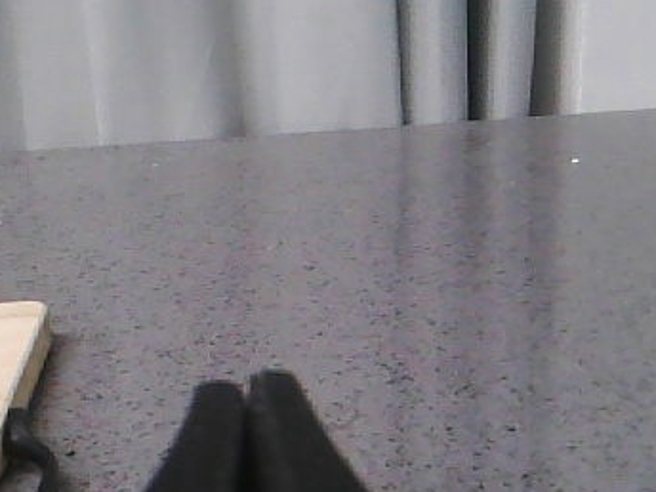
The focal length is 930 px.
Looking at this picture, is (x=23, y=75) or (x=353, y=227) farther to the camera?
(x=23, y=75)

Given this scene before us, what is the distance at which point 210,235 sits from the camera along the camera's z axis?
50.7 centimetres

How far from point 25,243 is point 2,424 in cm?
22.0

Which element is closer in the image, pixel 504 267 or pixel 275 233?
pixel 504 267

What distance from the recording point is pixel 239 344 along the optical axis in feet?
1.27

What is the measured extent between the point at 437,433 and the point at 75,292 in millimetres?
199

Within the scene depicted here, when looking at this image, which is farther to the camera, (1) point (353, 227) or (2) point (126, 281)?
(1) point (353, 227)

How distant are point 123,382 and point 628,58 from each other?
0.51 metres

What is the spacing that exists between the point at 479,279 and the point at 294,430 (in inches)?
13.89

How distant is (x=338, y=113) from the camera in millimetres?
714

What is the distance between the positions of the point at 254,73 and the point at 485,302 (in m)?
0.35

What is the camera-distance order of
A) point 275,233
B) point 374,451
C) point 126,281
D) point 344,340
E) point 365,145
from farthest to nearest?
point 365,145, point 275,233, point 126,281, point 344,340, point 374,451

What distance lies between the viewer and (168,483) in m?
0.09

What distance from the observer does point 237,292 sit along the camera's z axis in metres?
0.44

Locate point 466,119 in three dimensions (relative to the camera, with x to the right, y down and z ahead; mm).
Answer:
(108, -100, 738)

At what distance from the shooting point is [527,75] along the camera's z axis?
2.392ft

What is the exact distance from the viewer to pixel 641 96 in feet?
2.41

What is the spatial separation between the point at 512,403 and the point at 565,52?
0.45m

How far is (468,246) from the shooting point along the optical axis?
18.98 inches

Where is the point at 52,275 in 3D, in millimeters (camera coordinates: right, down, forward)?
(-138, 15, 461)

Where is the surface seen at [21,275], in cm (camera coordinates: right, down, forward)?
(-15.4, 1.5, 46.2)

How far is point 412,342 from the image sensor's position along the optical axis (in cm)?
38.8

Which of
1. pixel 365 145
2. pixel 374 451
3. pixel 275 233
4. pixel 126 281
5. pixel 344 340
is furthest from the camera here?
pixel 365 145
